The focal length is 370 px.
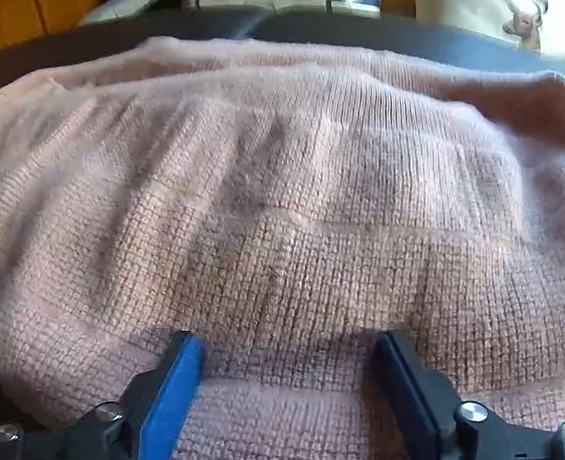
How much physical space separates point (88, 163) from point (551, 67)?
19.27 inches

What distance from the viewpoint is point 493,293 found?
11.6 centimetres

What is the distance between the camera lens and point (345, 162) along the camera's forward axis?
15.0cm

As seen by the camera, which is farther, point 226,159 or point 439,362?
point 226,159

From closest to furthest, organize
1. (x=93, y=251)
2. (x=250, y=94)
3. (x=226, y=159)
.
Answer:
(x=93, y=251)
(x=226, y=159)
(x=250, y=94)

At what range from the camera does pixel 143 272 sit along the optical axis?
12.4cm

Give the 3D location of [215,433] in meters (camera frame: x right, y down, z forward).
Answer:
(-0.019, 0.057, 0.092)

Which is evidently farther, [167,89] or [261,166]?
[167,89]

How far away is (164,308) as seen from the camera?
0.394 feet

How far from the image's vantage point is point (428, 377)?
0.09 m

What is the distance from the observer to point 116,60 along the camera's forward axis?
268mm

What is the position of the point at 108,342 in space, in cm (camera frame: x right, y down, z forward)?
(-6.0, 3.8, 11.3)

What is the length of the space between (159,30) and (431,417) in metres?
0.50

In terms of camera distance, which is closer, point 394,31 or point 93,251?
point 93,251

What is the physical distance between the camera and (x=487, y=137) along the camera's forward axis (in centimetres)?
17.3

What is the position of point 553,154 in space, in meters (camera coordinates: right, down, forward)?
(0.145, -0.042, 0.157)

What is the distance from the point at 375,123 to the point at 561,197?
98 millimetres

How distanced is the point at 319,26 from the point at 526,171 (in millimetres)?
310

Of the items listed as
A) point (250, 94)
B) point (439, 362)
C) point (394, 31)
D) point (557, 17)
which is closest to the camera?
point (439, 362)

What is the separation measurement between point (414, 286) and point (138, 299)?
9.5 cm

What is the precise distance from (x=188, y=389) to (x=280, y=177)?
85 mm

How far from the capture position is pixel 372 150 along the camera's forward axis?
0.15 metres

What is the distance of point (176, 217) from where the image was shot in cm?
13.5
